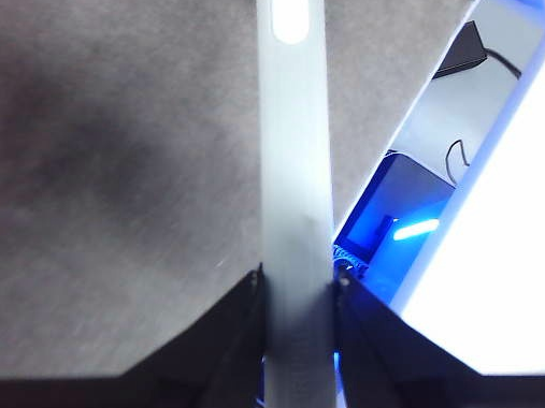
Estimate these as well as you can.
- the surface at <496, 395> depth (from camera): 5.4 centimeters
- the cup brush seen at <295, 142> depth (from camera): 11.6 centimeters
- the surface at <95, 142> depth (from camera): 24.9 centimeters
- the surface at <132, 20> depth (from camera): 25.6 centimeters
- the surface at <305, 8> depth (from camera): 11.6 centimeters
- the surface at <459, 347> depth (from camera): 26.8 centimeters
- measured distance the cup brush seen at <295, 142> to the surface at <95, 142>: 16.4 centimeters
